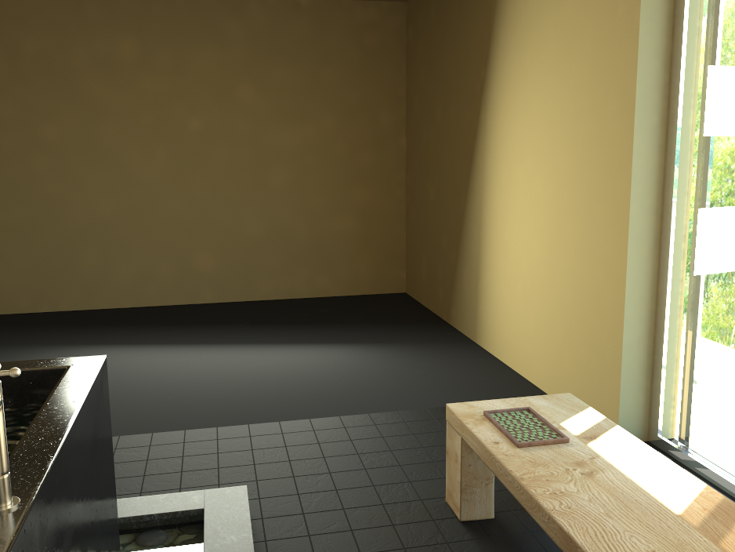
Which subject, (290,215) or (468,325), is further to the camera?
(290,215)

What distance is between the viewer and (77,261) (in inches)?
235

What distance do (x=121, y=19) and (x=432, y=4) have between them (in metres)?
2.57

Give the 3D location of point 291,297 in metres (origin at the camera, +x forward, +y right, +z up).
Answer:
(6.44, -0.70, -0.20)

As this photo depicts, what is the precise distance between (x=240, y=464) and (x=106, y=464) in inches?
42.5

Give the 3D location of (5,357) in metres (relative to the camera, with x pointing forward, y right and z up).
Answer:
(4.67, -2.45, -0.55)

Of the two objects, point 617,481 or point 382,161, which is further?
point 382,161

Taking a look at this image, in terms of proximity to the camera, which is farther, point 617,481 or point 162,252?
point 162,252

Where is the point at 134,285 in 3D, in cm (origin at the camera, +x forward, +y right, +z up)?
(610, -206, -8)

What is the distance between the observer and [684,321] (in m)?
3.00

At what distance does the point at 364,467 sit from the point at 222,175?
3.75 m

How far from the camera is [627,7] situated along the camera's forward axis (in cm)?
299

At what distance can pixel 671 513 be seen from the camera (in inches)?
73.1

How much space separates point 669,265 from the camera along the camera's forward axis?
3.07m

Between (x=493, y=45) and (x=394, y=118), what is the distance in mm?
2052

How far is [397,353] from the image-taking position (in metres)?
4.70

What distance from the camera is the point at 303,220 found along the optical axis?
20.8 feet

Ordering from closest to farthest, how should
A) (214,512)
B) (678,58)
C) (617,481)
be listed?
(617,481) → (214,512) → (678,58)

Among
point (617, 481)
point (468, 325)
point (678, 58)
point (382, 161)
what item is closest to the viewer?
point (617, 481)

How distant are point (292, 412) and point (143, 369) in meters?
1.26

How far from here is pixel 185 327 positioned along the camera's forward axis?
214 inches

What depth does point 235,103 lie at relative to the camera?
6024 millimetres

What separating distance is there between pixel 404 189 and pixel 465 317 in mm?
1820
